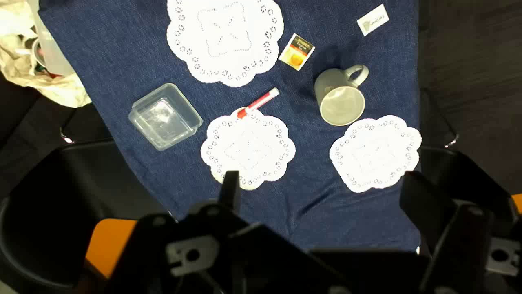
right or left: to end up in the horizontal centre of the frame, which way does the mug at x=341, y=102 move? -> left
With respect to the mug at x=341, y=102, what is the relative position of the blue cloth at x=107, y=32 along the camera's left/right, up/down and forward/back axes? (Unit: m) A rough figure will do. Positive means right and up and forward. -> -0.49, +0.15, +0.01
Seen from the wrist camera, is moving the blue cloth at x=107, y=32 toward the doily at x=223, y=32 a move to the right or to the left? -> right
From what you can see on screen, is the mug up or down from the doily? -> down
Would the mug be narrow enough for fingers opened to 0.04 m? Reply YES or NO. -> NO.
